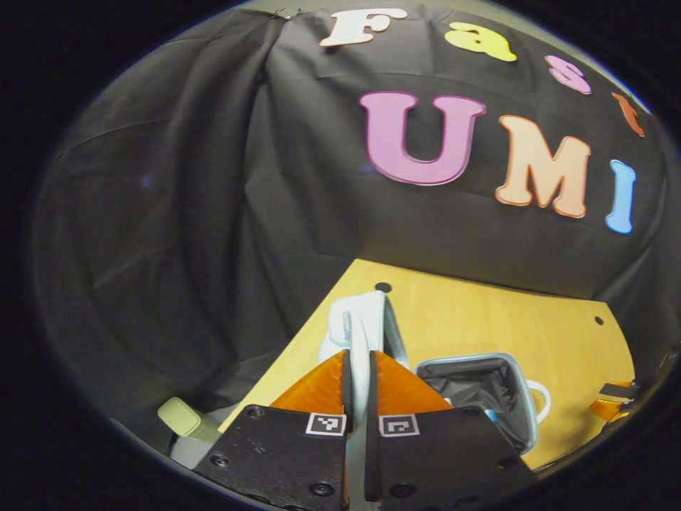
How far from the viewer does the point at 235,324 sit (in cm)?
81.0

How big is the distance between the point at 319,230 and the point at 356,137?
0.356 metres

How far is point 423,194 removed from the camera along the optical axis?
22.46 inches

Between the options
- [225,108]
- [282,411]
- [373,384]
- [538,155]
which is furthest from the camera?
[225,108]

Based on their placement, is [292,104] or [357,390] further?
[292,104]

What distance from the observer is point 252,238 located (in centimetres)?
80.4

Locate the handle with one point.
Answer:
(357, 320)

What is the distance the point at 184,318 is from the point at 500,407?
90.5cm

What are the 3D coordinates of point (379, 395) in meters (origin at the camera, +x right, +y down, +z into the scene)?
(0.016, 0.072, 0.083)

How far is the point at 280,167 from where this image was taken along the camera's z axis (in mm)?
655

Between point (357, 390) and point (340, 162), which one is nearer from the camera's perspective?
point (357, 390)

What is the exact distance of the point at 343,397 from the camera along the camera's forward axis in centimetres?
8.3

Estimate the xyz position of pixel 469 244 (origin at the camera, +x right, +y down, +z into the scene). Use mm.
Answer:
(385, -40, 604)

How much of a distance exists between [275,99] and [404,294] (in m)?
0.795

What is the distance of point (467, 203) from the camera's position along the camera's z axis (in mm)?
536

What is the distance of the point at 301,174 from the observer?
64.6 cm

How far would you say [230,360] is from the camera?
31.66 inches

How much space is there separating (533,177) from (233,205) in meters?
0.915
